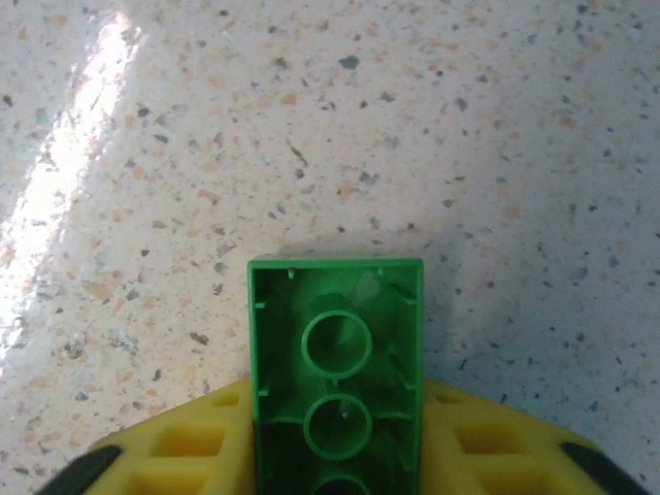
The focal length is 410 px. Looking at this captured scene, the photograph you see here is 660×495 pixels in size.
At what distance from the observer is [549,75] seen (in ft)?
0.328

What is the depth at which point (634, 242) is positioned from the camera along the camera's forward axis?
106mm

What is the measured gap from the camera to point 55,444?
0.296 feet

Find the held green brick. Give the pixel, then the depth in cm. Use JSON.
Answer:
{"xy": [336, 350], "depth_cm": 8.2}

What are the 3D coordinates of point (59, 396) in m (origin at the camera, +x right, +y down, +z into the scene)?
(-0.061, 0.032, 0.090)

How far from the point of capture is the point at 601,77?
10.2 centimetres

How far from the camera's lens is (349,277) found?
85mm

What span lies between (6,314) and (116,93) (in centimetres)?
5.4

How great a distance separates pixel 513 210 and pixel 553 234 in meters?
0.013

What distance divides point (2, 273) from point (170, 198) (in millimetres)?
39

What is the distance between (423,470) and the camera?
0.260 feet

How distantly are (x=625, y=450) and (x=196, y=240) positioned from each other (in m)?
0.127

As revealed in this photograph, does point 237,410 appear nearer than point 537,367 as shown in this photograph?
Yes

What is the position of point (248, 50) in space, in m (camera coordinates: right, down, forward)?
(-0.019, -0.045, 0.090)

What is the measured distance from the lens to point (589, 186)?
103mm

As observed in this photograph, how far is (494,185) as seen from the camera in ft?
0.328

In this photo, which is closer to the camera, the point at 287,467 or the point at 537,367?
the point at 287,467
